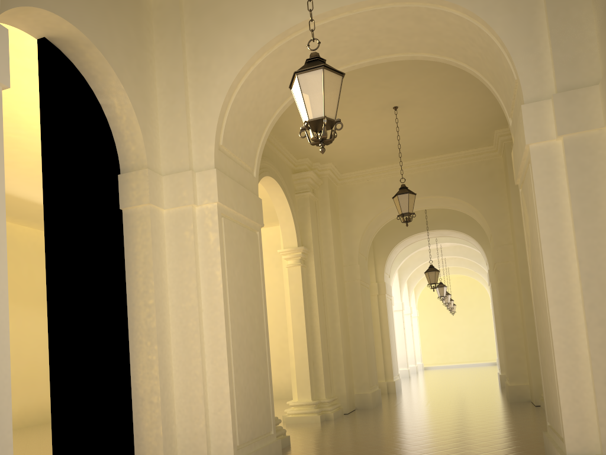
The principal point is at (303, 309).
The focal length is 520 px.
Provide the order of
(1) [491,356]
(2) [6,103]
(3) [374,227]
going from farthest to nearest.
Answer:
(1) [491,356] → (3) [374,227] → (2) [6,103]

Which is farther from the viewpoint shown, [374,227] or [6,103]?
[374,227]

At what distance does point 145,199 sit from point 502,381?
47.5 feet

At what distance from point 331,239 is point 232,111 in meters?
7.26

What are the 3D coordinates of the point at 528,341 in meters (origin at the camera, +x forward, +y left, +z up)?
(12.14, -5.29, -0.73)

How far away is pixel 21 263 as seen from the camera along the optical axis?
681 inches

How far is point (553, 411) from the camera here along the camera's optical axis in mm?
5721

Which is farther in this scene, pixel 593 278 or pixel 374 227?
pixel 374 227

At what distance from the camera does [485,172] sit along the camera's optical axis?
44.7 feet

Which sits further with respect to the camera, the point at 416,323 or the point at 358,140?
the point at 416,323

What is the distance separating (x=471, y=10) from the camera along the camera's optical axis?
5.61 meters

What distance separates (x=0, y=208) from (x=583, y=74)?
5334 millimetres

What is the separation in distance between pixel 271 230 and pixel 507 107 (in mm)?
14353

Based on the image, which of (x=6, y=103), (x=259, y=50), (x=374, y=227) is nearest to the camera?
(x=259, y=50)

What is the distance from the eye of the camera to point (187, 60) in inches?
264

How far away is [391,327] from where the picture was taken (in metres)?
19.3

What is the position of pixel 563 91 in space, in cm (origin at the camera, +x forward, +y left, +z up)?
(518, -260, 219)

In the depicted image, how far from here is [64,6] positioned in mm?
5207

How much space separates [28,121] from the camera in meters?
10.4

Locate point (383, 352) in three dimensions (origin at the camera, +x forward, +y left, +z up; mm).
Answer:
(18685, -2891, -1532)

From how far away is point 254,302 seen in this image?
23.8 ft

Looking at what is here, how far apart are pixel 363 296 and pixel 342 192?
3.04 metres

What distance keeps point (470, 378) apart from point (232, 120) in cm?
1857
